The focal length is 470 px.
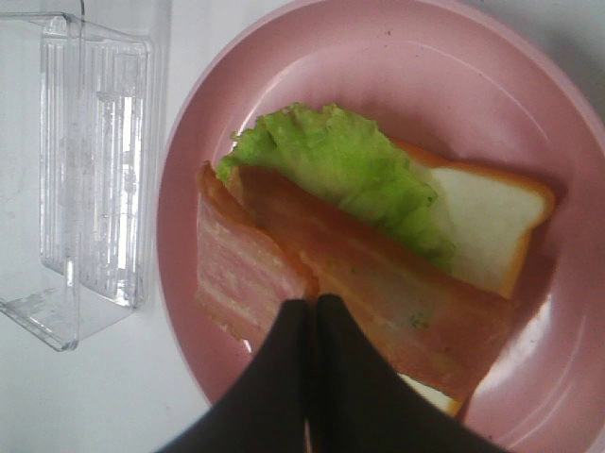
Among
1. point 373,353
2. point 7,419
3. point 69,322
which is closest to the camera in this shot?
point 373,353

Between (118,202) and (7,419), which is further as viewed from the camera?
(7,419)

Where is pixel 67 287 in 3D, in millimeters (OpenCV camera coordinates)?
(-169, 57, 344)

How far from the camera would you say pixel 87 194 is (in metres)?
0.329

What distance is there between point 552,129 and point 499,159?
2.2 cm

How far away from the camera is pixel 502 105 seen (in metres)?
0.165

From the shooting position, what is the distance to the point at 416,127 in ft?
0.616

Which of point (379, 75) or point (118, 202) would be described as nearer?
point (379, 75)

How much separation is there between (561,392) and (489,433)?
3.9cm

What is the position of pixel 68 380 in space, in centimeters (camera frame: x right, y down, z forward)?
(-18.4, 13.6, 37.6)

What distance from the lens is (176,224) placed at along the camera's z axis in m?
0.244

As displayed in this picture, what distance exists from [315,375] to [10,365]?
17.01 inches

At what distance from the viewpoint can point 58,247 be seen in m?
0.358

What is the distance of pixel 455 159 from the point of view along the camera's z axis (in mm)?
180

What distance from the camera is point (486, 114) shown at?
0.170 m

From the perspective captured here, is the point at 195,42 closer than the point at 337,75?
No

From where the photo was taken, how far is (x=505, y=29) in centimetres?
14.3

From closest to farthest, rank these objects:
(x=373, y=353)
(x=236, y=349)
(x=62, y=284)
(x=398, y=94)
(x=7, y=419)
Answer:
(x=373, y=353) < (x=398, y=94) < (x=236, y=349) < (x=62, y=284) < (x=7, y=419)

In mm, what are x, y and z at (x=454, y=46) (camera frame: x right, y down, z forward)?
(53, -57, 168)

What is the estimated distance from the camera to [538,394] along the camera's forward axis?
168 mm

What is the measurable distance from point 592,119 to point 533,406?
0.334 feet

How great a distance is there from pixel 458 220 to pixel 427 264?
0.061 feet

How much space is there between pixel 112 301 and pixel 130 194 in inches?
3.05
